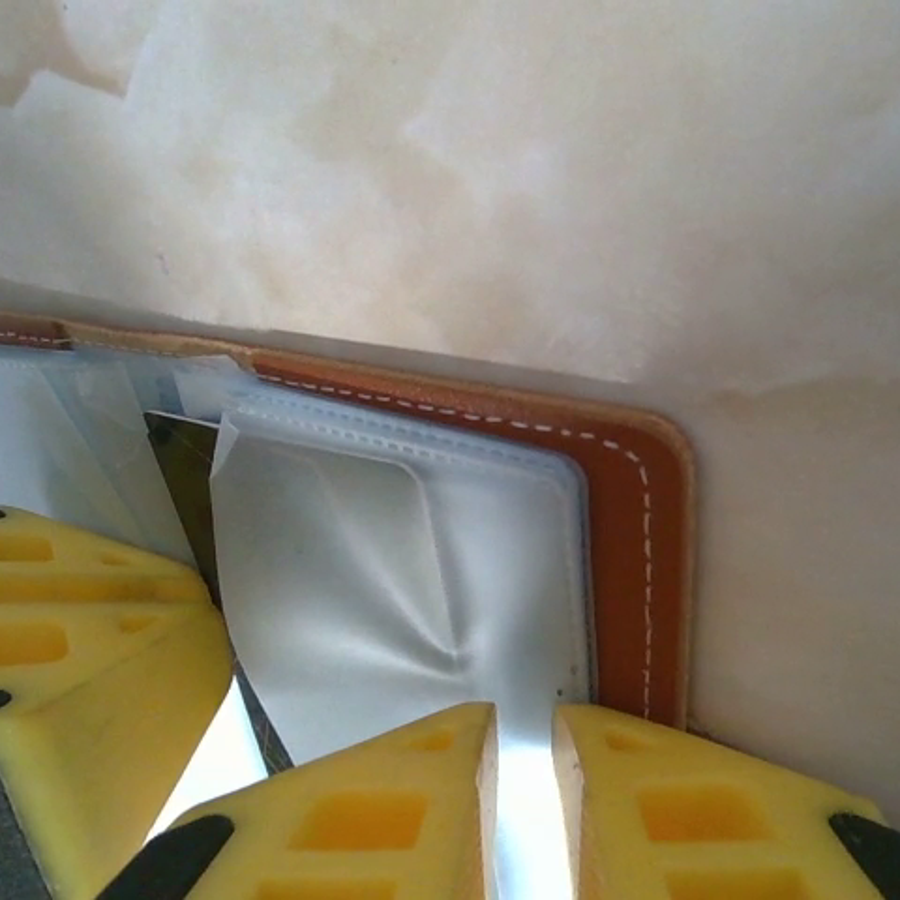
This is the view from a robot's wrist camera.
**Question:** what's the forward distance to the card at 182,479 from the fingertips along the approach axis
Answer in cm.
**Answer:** 3.1 cm

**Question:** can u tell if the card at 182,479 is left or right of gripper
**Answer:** left

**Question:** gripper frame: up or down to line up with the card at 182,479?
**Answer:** up

